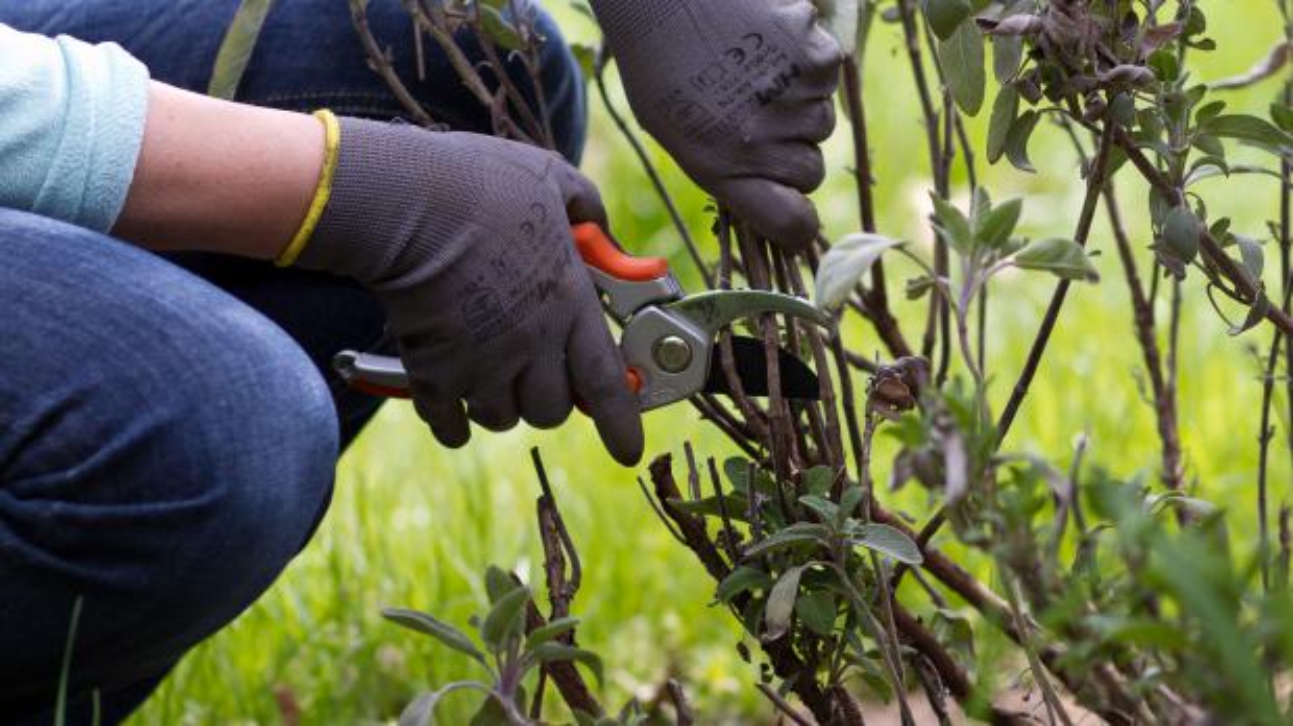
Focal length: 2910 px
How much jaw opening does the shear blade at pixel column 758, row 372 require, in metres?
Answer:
0.02
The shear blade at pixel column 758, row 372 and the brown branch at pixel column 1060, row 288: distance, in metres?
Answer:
0.13
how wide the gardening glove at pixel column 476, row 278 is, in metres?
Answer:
0.11
